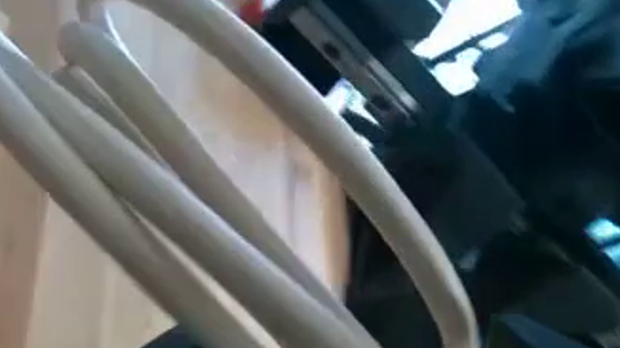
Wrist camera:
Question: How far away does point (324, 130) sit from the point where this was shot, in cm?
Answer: The depth of point (324, 130) is 8.5 cm.

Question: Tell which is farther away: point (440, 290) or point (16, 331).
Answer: As for point (440, 290) and point (16, 331), the farther away is point (16, 331).

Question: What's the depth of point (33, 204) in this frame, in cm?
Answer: From where the picture was taken, point (33, 204) is about 35.3 cm away.

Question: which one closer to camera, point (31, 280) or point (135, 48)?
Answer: Checking point (31, 280) against point (135, 48), the one with less depth is point (31, 280).

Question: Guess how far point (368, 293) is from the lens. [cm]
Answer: Seen from the camera, point (368, 293) lies at a depth of 16.8 cm.

